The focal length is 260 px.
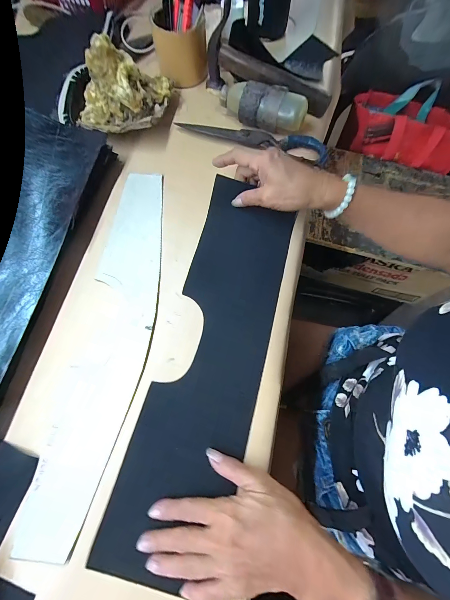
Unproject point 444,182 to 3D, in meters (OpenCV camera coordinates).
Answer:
(0.495, -0.264, 0.594)

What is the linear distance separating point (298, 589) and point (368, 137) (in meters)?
0.77

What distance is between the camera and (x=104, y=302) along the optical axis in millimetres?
328

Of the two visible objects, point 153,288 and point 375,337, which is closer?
point 153,288

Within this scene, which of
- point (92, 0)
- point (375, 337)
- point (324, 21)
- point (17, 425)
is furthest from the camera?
point (324, 21)

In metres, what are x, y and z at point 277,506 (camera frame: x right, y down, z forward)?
(0.045, 0.175, 0.224)

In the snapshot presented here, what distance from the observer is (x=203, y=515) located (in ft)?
0.77

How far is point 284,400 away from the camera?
0.47 metres

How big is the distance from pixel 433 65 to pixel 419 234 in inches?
21.03

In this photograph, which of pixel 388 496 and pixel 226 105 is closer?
pixel 388 496

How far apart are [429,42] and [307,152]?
0.43m

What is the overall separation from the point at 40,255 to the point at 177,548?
1.082 ft

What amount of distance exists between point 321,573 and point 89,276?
36.4 cm

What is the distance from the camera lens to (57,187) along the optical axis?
33.8cm

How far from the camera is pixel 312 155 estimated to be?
38.1 centimetres

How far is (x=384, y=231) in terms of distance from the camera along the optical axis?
12.29 inches

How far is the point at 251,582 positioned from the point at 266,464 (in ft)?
0.27

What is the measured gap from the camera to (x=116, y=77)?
35.0 cm

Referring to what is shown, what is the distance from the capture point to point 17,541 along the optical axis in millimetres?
246

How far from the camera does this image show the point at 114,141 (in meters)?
0.39

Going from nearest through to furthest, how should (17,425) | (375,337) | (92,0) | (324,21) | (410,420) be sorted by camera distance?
(410,420) < (17,425) < (375,337) < (92,0) < (324,21)

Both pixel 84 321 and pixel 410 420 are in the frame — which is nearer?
pixel 410 420

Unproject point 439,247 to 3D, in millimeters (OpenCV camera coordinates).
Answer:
(247, -61, 304)
